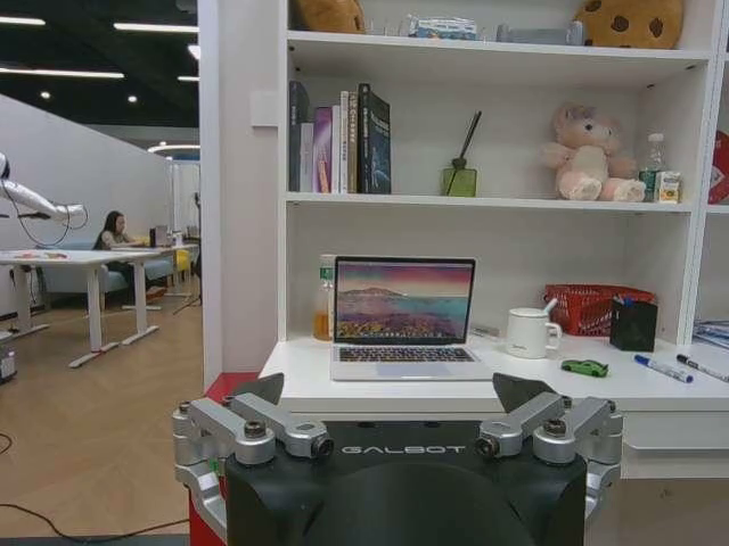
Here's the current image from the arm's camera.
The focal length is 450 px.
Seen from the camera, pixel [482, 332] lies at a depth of 1.132 meters.
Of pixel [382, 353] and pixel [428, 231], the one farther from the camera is pixel [428, 231].
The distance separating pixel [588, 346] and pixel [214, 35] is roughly 1.227 meters.
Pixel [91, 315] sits 3.201 meters from the camera.
